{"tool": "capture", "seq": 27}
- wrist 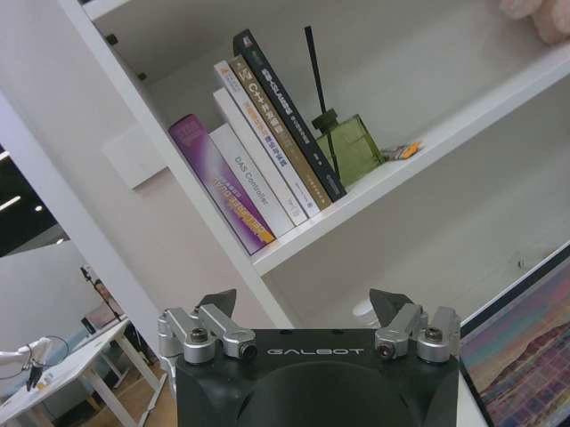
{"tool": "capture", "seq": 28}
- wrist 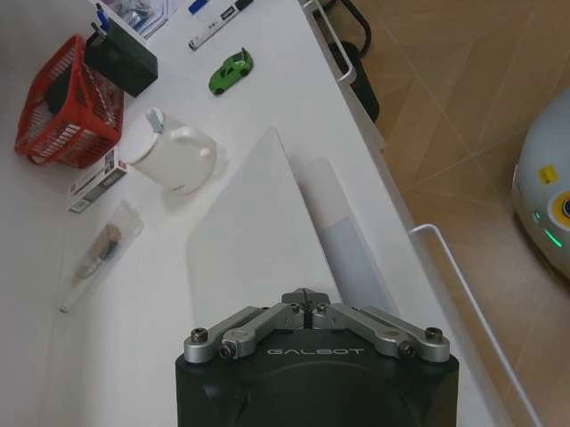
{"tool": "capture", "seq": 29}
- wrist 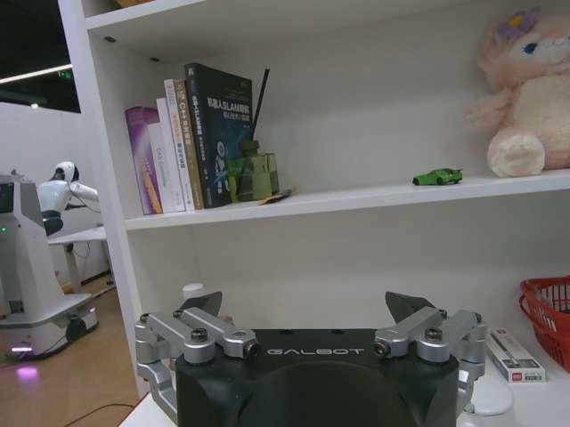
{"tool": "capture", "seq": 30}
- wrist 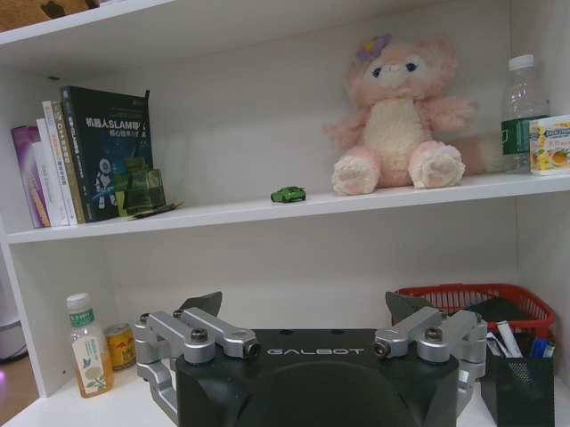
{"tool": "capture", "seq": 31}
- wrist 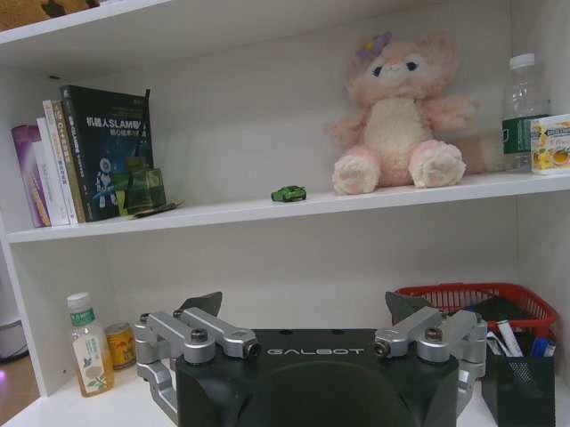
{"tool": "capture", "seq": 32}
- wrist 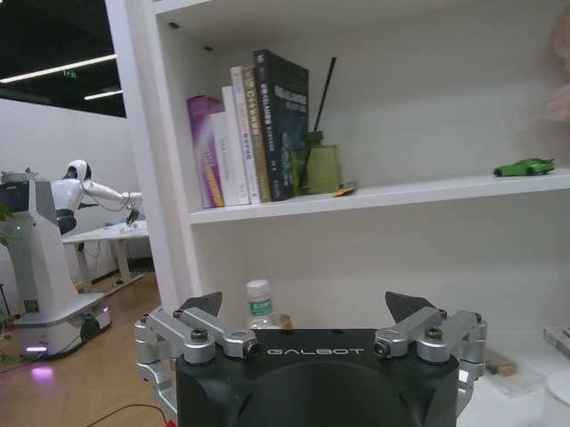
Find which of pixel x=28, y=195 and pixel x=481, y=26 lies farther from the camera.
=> Pixel x=28, y=195.
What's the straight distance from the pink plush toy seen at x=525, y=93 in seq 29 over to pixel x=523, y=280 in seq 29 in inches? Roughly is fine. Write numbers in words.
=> Fifteen inches.
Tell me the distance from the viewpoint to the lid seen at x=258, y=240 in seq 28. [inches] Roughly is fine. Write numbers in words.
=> Fourteen inches.
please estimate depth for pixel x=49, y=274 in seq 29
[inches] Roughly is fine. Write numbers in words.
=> One hundred three inches.
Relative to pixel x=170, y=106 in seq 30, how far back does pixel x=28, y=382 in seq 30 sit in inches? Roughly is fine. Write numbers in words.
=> Fifty-six inches.
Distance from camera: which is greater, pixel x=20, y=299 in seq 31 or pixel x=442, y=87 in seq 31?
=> Pixel x=20, y=299 in seq 31.
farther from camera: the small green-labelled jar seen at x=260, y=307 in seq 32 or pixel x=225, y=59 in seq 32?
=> Pixel x=225, y=59 in seq 32.
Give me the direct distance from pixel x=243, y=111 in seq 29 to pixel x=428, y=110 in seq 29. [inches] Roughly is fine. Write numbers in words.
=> Fifteen inches.
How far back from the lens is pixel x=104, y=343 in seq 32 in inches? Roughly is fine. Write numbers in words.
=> One hundred five inches.
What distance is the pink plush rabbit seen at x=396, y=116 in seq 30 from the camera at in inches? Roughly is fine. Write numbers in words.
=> Twenty-three inches.
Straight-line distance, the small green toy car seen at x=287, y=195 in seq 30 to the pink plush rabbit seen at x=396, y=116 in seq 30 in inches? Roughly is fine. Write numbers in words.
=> Nine inches.
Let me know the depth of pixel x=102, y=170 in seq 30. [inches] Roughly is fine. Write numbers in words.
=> Twenty-eight inches.
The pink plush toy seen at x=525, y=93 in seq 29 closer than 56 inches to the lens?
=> Yes.
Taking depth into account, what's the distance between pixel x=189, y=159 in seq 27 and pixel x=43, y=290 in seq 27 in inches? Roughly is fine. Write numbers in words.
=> Two hundred nineteen inches.
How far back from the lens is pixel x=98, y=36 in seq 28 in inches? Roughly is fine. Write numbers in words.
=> Twenty-five inches.
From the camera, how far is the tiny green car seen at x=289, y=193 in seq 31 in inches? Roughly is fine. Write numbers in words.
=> Twenty-two inches.
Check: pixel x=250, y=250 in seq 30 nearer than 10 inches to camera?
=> No.
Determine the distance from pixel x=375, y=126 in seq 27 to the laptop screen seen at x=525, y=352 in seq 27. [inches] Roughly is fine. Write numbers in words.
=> Eighteen inches.
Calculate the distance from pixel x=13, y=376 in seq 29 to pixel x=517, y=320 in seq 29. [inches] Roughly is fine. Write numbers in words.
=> One hundred seventeen inches.
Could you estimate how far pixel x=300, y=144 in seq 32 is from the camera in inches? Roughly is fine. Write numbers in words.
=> Twenty-eight inches.
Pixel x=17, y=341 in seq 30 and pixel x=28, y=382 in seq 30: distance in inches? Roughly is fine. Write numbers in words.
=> Nineteen inches.
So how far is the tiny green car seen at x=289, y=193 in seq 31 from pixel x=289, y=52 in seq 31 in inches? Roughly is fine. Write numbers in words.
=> Fourteen inches.
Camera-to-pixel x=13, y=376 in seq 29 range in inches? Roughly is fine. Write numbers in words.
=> Ninety-three inches.
